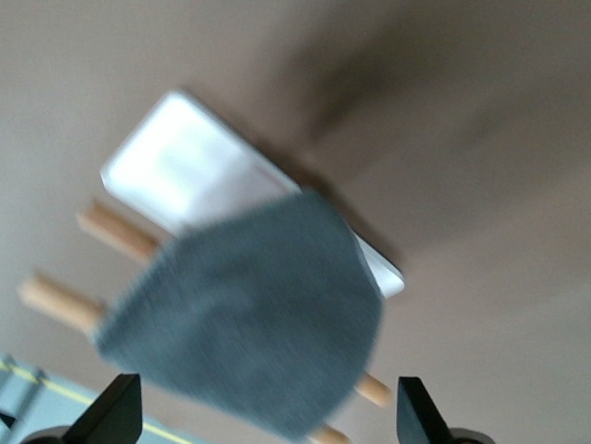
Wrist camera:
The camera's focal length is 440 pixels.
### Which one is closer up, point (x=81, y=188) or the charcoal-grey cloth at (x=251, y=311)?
The charcoal-grey cloth at (x=251, y=311)

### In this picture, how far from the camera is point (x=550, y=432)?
About 0.544 meters

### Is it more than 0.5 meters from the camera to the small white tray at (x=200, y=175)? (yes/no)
No

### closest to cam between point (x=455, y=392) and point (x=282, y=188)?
Point (x=282, y=188)

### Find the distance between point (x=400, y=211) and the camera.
About 0.327 meters

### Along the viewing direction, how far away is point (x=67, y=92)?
About 0.288 meters

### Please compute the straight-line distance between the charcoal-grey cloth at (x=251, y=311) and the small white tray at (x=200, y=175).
About 0.118 meters

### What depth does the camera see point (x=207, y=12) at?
About 0.243 meters

